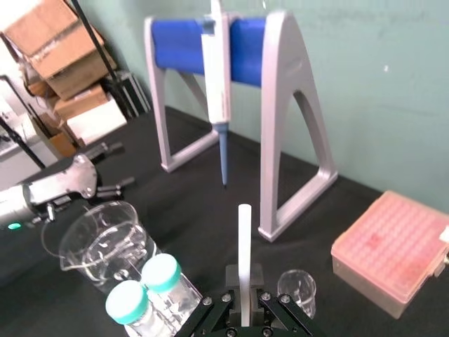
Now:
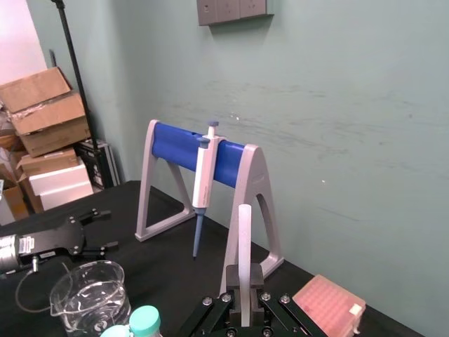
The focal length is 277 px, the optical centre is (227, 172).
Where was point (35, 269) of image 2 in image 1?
[52, 218]
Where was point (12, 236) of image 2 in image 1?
[20, 185]
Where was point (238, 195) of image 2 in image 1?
[266, 97]
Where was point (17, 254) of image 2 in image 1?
[30, 203]
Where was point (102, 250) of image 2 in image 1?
[118, 189]
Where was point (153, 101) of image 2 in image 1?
[163, 8]
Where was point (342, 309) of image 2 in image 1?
[426, 235]
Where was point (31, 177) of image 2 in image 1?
[68, 121]
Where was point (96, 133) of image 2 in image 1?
[118, 63]
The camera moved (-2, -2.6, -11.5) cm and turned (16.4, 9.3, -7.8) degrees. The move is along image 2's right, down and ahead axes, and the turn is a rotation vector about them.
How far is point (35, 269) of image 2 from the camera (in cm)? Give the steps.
Same point in image 1: (52, 218)
Lens distortion: small
Corrected for the turn = (52, 218) rotated by (-16.4, -9.3, 7.8) degrees = (-51, 284)
Parallax in x = -51 − 35 = -86 px
Pixels from centre = -51 − 227 = -278 px
Depth = (focal length × move right − pixels from centre × move ahead) ÷ parallax = (277 × (-2) − (-278) × (-11.5)) ÷ (-86) = (-554 − 3197) ÷ (-86) = -3751 ÷ (-86) = 43.6 cm
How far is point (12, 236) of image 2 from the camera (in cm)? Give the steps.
Same point in image 1: (20, 185)
Lens distortion: small
Corrected for the turn = (20, 185) rotated by (-16.4, -9.3, 7.8) degrees = (-79, 238)
Parallax in x = -79 − 12 = -91 px
Pixels from centre = -79 − 227 = -306 px
Depth = (focal length × move right − pixels from centre × move ahead) ÷ parallax = (277 × (-2) − (-306) × (-11.5)) ÷ (-91) = (-554 − 3519) ÷ (-91) = -4073 ÷ (-91) = 44.8 cm
